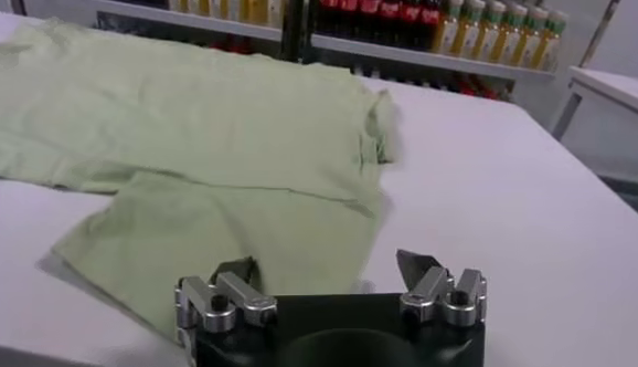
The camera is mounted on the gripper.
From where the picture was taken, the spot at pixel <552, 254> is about 0.30 m away.
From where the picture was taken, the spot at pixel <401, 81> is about 1.51 m away.
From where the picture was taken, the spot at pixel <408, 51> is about 1.29 m away.
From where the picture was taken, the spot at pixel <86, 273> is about 0.22 m away.
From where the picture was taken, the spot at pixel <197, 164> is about 0.34 m away.
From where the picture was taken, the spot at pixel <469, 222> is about 0.33 m away.
